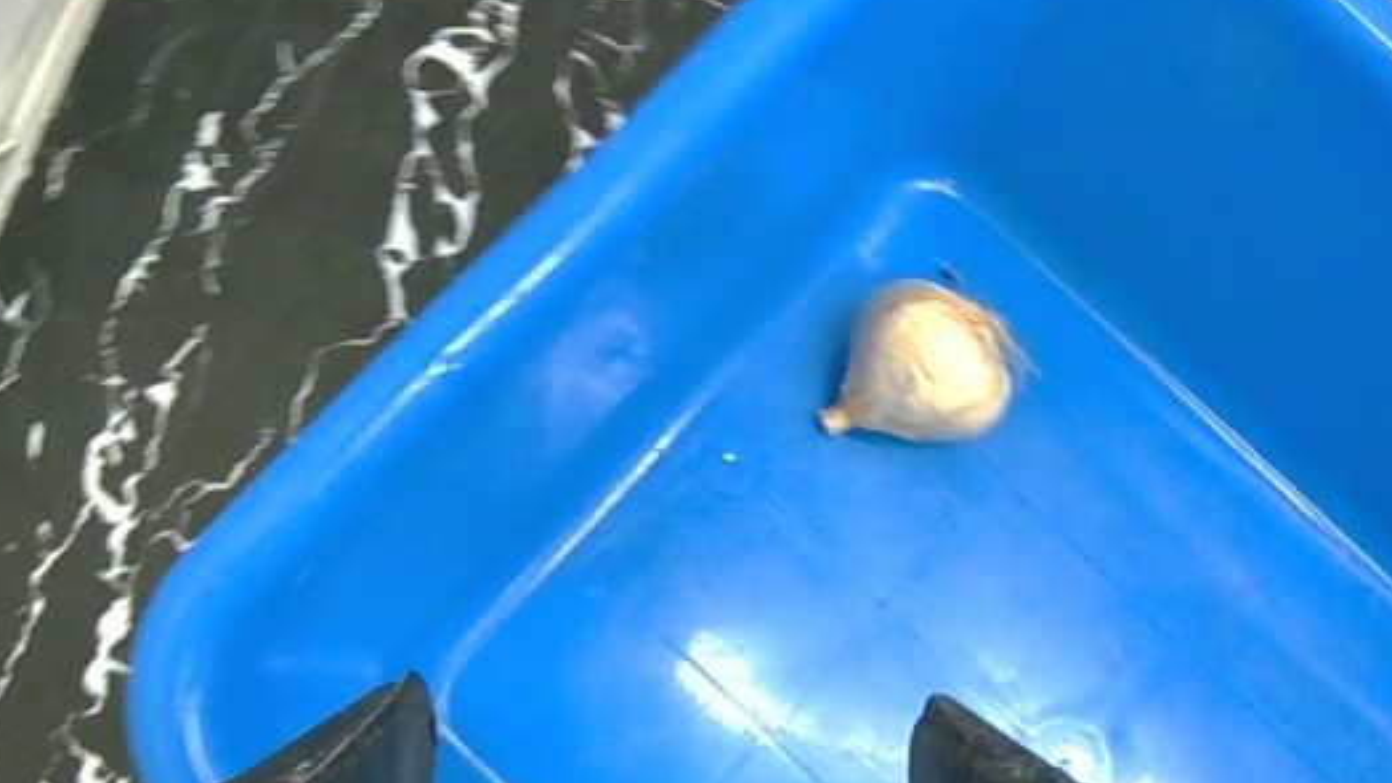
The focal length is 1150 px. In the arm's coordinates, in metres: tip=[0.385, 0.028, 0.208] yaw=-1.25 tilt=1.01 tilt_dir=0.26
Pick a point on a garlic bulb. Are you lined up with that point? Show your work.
Garlic bulb: pixel (931, 343)
Spot straight below the gripper: (620, 713)
Error right in the image ~ 0.085 m
Error up in the image ~ 0.103 m
Image right, in the arm's axes = (cos(yaw), sin(yaw)) = (cos(-1.25), sin(-1.25)) = (0.315, -0.949)
Image up, in the arm's axes = (-sin(yaw), cos(yaw)) = (0.949, 0.315)
Move = error right * image right + error up * image up = 0.085 * (0.315, -0.949) + 0.103 * (0.949, 0.315) = (0.125, -0.048) m
New position = tip + move = (0.385, 0.028) + (0.125, -0.048) = (0.510, -0.020) m
Length of the move = sqrt(0.125**2 + (-0.048)**2) = 0.134 m
Lined up (within 0.02 m)? 0.134 >= 0.02, so no
